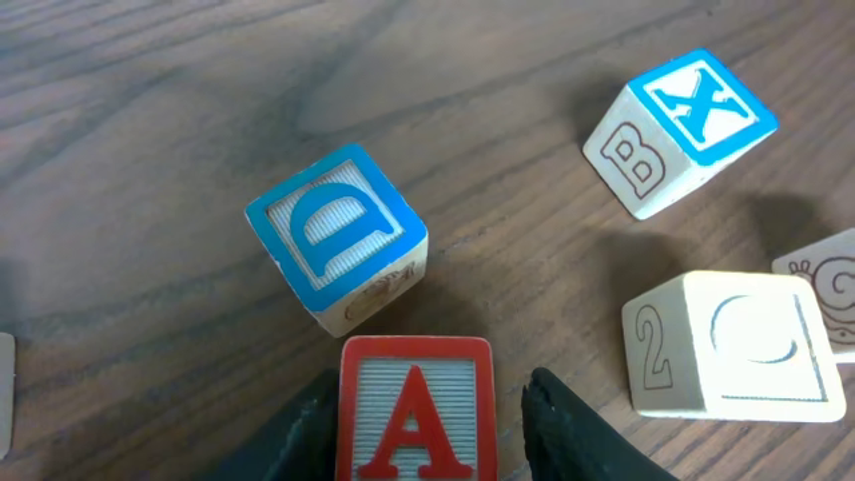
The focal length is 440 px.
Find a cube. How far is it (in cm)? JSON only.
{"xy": [731, 360], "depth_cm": 8.7}
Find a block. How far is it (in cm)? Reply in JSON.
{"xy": [684, 120], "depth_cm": 10.8}
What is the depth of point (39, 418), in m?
0.101
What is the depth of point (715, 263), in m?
0.128
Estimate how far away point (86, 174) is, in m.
0.125
